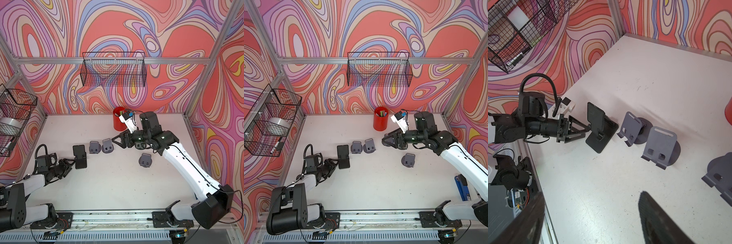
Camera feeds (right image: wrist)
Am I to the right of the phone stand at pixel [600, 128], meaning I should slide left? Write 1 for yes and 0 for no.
0

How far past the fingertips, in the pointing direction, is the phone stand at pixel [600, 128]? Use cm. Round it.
I'd say 32 centimetres.

